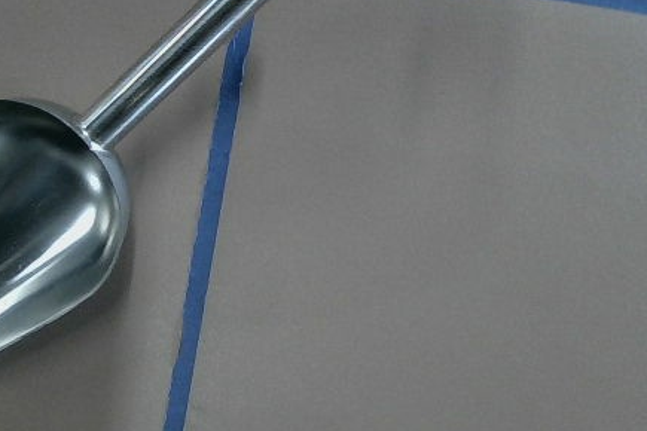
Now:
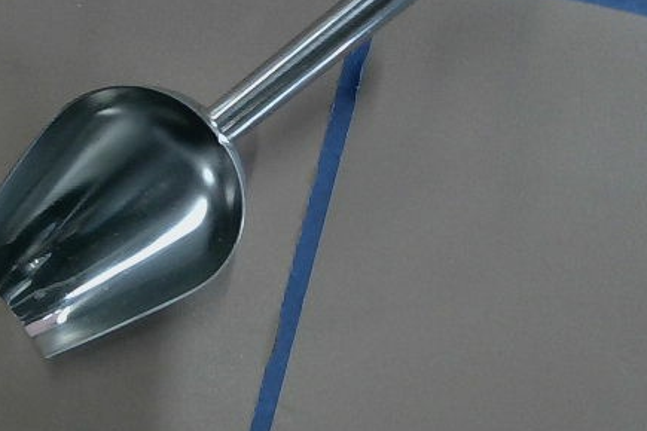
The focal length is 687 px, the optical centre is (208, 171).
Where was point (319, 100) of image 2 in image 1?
[200, 100]
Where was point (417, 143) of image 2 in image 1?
[303, 135]
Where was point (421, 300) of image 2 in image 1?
[320, 291]
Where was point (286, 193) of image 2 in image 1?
[179, 194]
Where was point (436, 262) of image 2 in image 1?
[332, 251]
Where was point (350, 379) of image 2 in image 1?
[257, 373]
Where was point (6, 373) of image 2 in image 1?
out of view
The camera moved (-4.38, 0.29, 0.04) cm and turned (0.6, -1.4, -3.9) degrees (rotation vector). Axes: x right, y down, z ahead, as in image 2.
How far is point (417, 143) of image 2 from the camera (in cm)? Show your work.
Match in image 1: (303, 135)
Lens distortion: small
Without the rotation = (303, 135) rotated by (-0.6, 1.4, 3.9) degrees = (322, 149)
Disparity in x = 322 - 417 = -95 px
Pixels from centre = 322 - 208 = 114 px
Depth = (focal length · move right - pixels from centre · move ahead) / disparity = (687 · (-4.38) - 114 · 0.04) / (-95) = (-3009.06 - 4.56) / (-95) = -3013.62 / (-95) = 31.7 cm
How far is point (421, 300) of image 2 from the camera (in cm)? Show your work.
Match in image 1: (320, 291)
Lens distortion: small
Without the rotation = (320, 291) rotated by (-0.6, 1.4, 3.9) degrees = (329, 307)
Disparity in x = 329 - 421 = -92 px
Pixels from centre = 329 - 208 = 121 px
Depth = (focal length · move right - pixels from centre · move ahead) / disparity = (687 · (-4.38) - 121 · 0.04) / (-92) = (-3009.06 - 4.84) / (-92) = -3013.9 / (-92) = 32.8 cm
